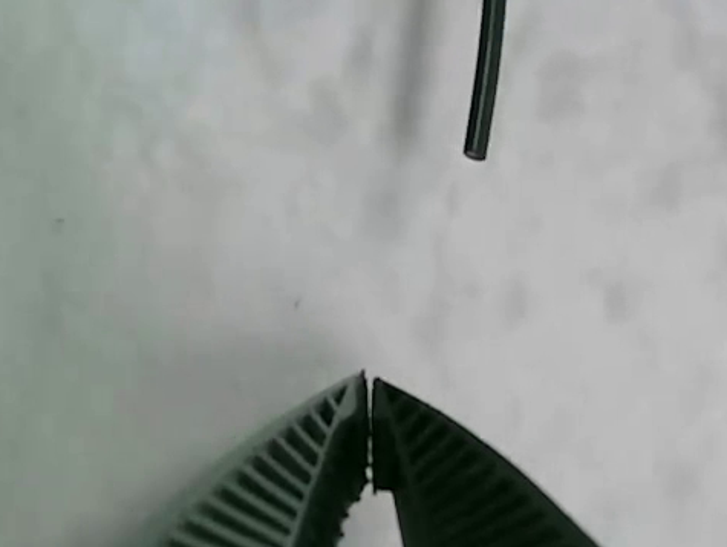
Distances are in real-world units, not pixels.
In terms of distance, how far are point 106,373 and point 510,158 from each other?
90mm

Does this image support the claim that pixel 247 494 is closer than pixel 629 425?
Yes

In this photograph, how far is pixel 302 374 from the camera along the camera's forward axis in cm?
13.7

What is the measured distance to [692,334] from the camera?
0.133 metres

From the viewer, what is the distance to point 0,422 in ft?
0.454

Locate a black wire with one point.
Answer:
(487, 37)

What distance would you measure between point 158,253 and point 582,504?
0.096 m

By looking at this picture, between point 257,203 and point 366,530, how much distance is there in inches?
2.59

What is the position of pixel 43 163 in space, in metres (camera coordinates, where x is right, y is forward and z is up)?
(-0.063, 0.140, 0.022)

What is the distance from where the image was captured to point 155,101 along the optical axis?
0.456 feet

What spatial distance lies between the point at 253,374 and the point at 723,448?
0.302ft

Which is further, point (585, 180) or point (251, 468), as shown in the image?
point (585, 180)

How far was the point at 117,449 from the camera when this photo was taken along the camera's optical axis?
138mm

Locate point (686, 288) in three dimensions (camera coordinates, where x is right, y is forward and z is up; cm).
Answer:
(6.3, 13.3, -0.3)

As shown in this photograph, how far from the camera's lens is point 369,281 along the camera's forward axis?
0.447 ft

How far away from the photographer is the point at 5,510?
0.137 metres

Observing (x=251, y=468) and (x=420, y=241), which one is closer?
(x=251, y=468)

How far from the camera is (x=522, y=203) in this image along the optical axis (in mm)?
136
